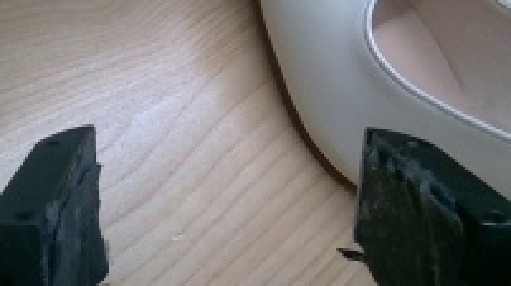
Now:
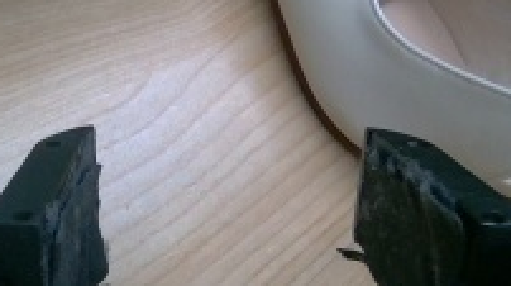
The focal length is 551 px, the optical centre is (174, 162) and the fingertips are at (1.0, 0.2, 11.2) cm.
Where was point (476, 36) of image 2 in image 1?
[472, 58]
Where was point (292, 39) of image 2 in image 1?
[281, 68]
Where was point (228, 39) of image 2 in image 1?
[214, 70]
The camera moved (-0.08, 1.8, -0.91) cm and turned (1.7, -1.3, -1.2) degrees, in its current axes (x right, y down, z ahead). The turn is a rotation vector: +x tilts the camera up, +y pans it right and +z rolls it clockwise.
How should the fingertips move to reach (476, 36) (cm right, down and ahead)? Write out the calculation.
In image 1: (472, 58)
Lens distortion: small
Corrected for the turn = (472, 58) rotated by (-1.7, 1.3, 1.2) degrees = (489, 80)
Parallax in y = 80 - 36 = 44 px
Pixels from centre = 80 - 162 = -82 px
Depth = (focal length * move down - pixels from centre * move ahead) / parallax = (551 * 1.8 - (-82) * (-0.91)) / 44 = (991.8 - 74.62) / 44 = 917.18 / 44 = 20.8 cm
Right of the camera = (x - centre x) * depth / focal length = (476 - 174) * 20.8 / 551 = 11.4 cm
Down from the camera = (y - centre y) * depth / focal length = (36 - 162) * 20.8 / 551 = -4.8 cm
Offset = (right, down, depth) - fingertips = (11.4, -4.8, 20.8) - (1.0, 0.2, 11.2) = (10.4, -5.0, 9.6) cm
Between the fingers? no
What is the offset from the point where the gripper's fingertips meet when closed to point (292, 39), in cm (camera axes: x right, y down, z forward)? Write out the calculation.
In image 1: (281, 68)
Lens distortion: small
Corrected for the turn = (281, 68) rotated by (-1.7, 1.3, 1.2) degrees = (295, 87)
Parallax in y = 87 - 39 = 48 px
Pixels from centre = 87 - 162 = -75 px
Depth = (focal length * move down - pixels from centre * move ahead) / parallax = (551 * 1.8 - (-75) * (-0.91)) / 48 = (991.8 - 68.25) / 48 = 923.55 / 48 = 19.2 cm
Right of the camera = (x - centre x) * depth / focal length = (292 - 174) * 19.2 / 551 = 4.1 cm
Down from the camera = (y - centre y) * depth / focal length = (39 - 162) * 19.2 / 551 = -4.3 cm
Offset = (right, down, depth) - fingertips = (4.1, -4.3, 19.2) - (1.0, 0.2, 11.2) = (3.1, -4.5, 8.0) cm
Between the fingers? no
